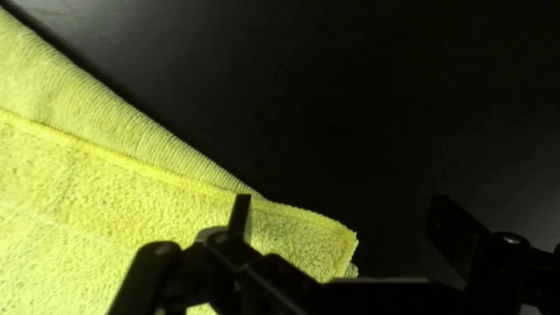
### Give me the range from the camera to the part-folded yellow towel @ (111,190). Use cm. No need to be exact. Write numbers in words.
Nineteen centimetres.

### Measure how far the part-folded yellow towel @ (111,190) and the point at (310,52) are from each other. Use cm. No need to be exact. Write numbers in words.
Thirteen centimetres.

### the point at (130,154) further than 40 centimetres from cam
No.

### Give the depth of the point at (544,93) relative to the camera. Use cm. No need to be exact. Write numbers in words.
Sixteen centimetres.

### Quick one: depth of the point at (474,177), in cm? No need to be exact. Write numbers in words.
Seventeen centimetres.

